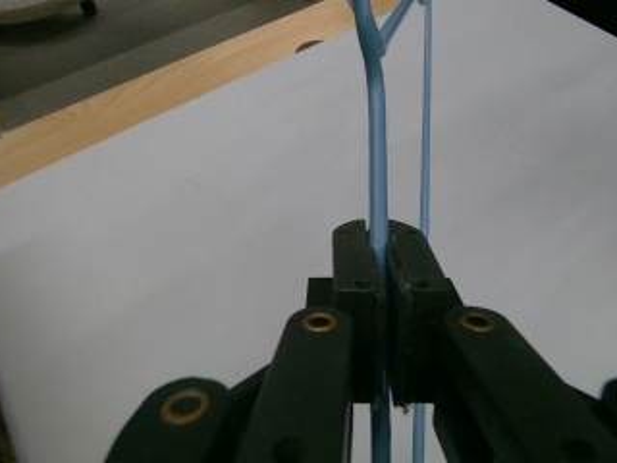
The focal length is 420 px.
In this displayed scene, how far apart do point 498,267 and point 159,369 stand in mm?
235

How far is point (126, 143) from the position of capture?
375 millimetres

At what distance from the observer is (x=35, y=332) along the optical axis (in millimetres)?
285

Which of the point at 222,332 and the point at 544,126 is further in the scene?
the point at 544,126

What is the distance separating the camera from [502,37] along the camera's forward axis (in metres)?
0.425

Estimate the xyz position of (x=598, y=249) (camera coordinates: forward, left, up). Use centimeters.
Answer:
(28.6, -20.8, -1.3)

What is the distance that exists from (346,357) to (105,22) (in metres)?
1.876

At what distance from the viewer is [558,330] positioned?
10.16 inches

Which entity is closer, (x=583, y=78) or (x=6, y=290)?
(x=6, y=290)

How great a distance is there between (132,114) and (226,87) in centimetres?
10.1

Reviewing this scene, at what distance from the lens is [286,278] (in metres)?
0.293

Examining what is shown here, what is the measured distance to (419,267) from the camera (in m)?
0.080

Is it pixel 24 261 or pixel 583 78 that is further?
pixel 583 78

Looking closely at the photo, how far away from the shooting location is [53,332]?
0.932 feet

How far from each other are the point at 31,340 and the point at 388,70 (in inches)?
14.52

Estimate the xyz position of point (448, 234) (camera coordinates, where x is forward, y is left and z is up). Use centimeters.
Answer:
(30.3, -10.3, -0.2)

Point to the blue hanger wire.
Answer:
(378, 174)

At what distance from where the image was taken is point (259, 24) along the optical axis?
4.989 feet
